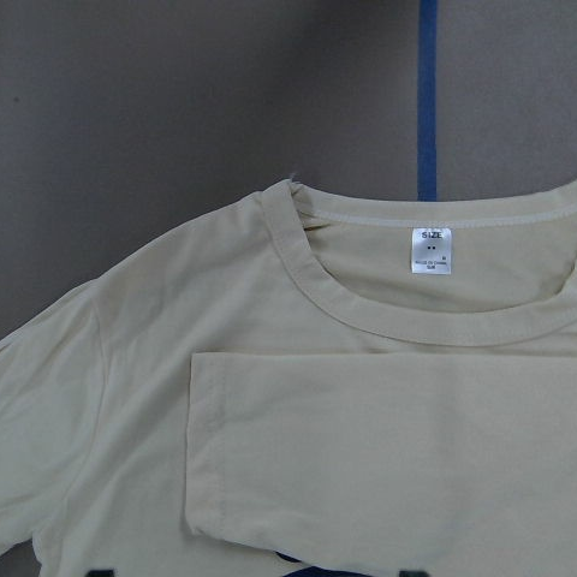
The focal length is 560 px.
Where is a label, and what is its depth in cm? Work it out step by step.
Location: (430, 243)
Opposite edges: (431, 228), (431, 273)
Size in the image = 273 - 228 = 45 px
Physical size ≈ 2.5 cm
Depth = focal length × physical size / size in the image = 560 × 2.5 / 45 = 31.1 cm
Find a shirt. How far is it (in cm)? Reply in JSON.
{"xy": [271, 397], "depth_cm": 31.1}
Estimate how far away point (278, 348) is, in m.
0.316
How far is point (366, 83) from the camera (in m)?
0.336
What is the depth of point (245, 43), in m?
0.361
